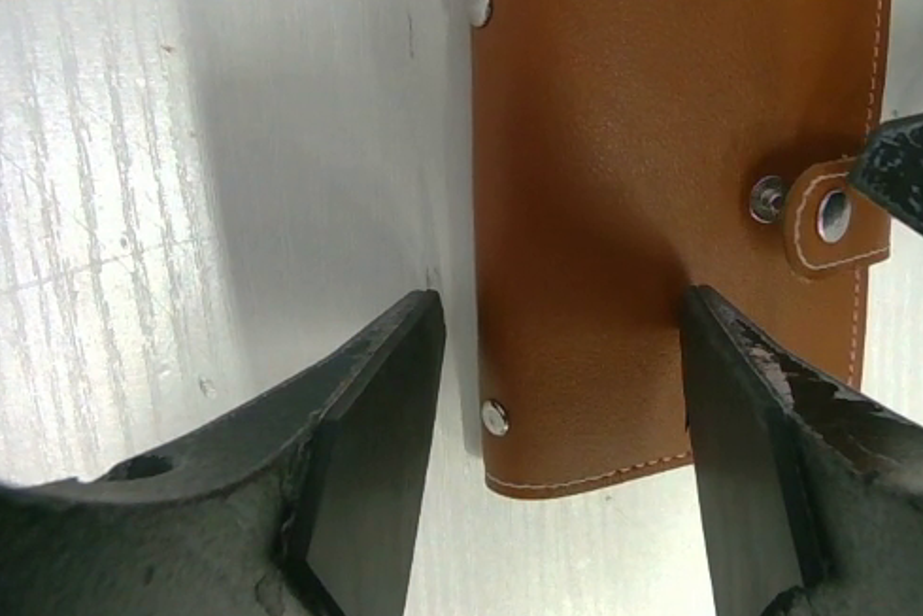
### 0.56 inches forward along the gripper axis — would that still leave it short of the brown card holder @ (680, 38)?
Yep.

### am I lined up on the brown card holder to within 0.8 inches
Nope.

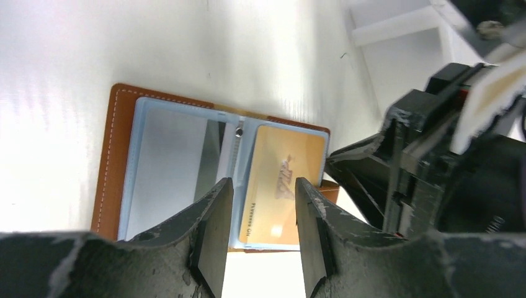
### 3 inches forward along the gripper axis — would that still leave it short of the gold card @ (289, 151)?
Nope.

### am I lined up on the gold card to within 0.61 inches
Nope.

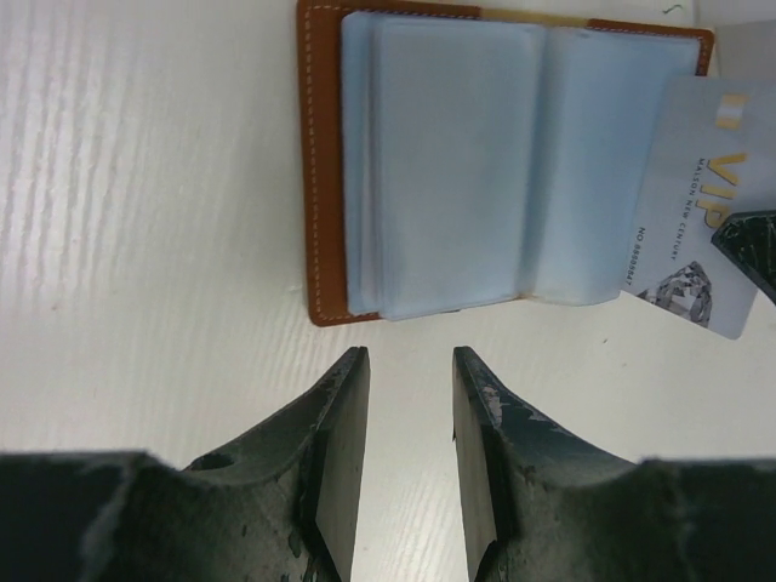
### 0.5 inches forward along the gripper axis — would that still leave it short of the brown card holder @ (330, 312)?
Yep.

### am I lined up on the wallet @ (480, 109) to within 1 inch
Nope.

